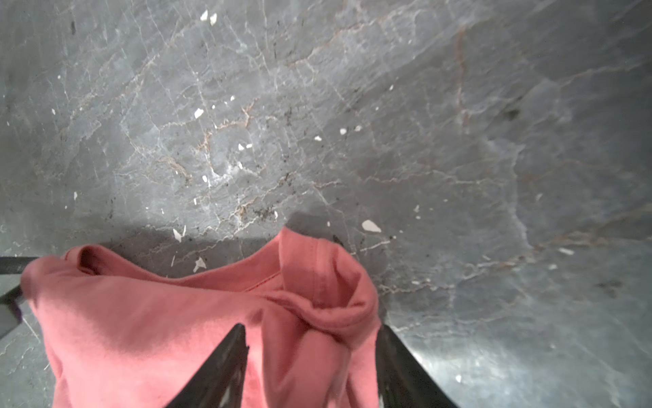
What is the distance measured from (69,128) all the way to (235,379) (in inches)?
9.09

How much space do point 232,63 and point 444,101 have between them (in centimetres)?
11.6

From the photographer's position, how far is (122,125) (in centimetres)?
16.6

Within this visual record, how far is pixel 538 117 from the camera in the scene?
91mm

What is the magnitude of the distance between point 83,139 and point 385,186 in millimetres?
231

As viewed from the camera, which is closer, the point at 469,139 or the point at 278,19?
the point at 469,139

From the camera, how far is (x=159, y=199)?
0.516 ft

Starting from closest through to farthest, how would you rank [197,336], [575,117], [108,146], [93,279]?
[575,117], [197,336], [93,279], [108,146]

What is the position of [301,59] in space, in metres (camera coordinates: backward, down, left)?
(-0.121, -0.072, 0.006)

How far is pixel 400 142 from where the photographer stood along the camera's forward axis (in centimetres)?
10.7

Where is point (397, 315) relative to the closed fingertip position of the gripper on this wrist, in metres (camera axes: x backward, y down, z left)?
(-0.017, 0.000, -0.042)

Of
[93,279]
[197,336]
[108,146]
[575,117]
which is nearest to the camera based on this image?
[575,117]

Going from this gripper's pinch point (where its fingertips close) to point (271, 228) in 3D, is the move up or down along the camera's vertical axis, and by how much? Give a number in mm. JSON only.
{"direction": "up", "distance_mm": 37}

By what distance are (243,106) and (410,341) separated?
0.15m

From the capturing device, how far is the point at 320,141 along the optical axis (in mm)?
120

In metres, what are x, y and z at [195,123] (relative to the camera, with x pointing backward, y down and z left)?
(-0.145, -0.048, 0.074)

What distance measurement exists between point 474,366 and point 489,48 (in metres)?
0.13

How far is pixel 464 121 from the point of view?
0.325ft

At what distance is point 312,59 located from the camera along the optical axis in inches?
4.68

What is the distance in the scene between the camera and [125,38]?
0.527 ft

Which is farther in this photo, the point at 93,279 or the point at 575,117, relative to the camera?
the point at 93,279

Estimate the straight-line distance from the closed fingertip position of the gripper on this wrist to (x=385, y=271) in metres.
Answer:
0.04

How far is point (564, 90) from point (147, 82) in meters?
0.22

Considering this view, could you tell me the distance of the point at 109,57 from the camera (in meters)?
0.17

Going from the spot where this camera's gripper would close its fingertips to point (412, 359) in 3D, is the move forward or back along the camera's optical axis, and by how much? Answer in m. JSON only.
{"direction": "back", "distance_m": 0.023}

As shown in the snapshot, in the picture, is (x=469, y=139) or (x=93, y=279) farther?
(x=93, y=279)

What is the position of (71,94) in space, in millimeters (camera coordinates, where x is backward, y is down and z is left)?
(-182, -82, 193)
